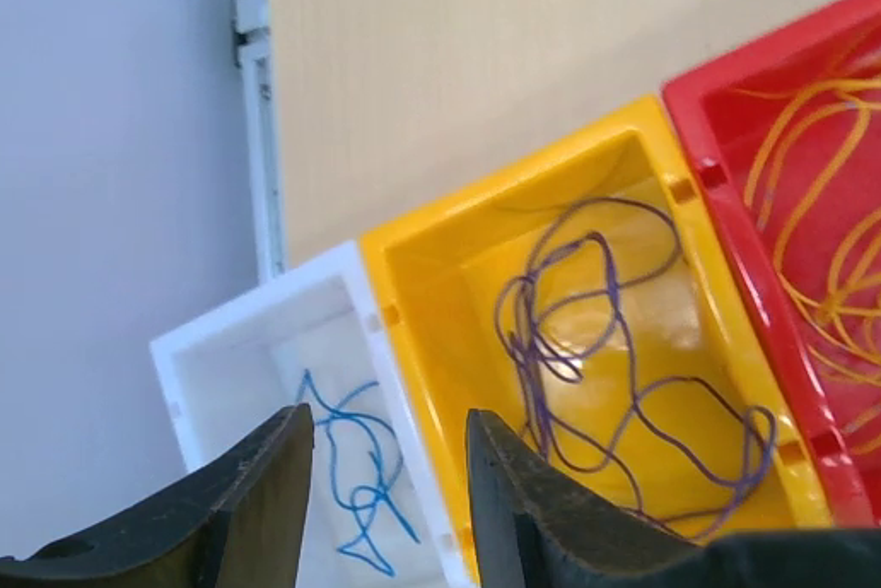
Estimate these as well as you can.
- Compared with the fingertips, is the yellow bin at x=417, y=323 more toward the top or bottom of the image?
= top
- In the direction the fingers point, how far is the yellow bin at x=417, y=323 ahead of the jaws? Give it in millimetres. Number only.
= 92
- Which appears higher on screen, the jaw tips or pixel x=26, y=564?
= the jaw tips
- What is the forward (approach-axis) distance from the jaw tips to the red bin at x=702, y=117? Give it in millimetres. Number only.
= 105
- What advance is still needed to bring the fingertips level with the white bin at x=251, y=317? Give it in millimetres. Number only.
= 113
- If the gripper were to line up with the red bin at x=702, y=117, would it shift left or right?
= right
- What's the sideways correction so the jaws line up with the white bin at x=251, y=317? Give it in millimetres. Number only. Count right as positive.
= -64
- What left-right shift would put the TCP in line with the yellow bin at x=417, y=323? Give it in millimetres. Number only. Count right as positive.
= 8
